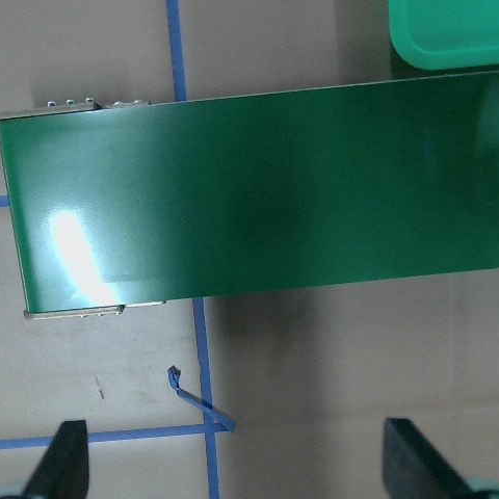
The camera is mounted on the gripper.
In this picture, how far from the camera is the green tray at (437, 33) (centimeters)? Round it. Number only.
41
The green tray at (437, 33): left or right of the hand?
right
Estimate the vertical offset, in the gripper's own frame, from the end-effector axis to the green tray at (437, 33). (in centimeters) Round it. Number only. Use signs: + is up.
22
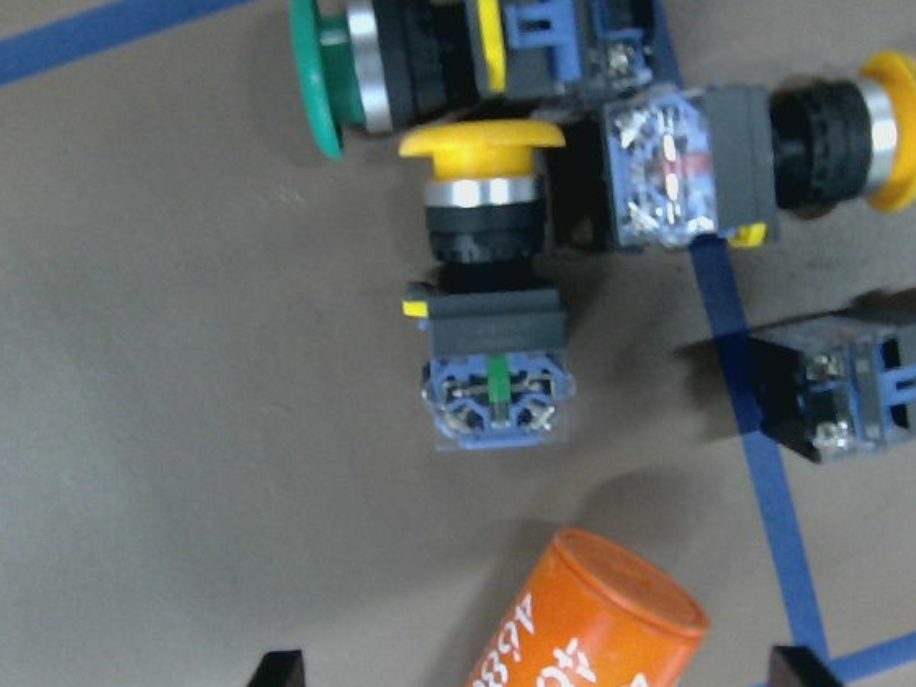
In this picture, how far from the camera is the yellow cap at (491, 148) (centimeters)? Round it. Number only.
17
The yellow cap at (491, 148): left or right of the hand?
left
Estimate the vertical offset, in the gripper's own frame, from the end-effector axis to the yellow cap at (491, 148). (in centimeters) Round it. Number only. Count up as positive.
11
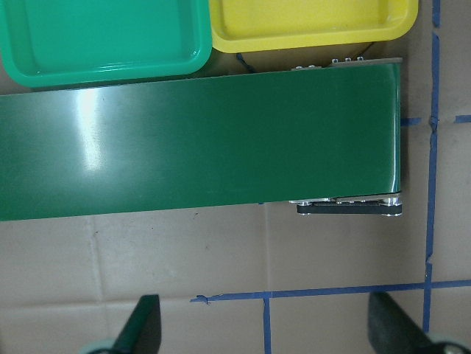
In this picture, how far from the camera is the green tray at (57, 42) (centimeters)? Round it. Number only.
44
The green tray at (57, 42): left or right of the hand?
left
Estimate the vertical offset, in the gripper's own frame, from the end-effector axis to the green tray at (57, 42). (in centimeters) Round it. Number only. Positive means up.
21
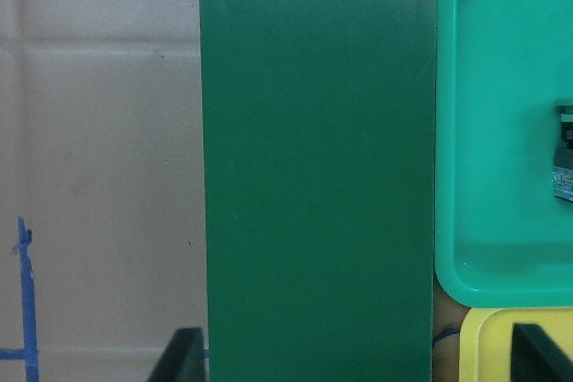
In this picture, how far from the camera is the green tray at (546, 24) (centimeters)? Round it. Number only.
39
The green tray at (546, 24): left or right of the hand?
right
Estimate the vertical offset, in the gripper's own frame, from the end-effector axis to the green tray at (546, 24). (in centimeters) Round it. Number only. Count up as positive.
14
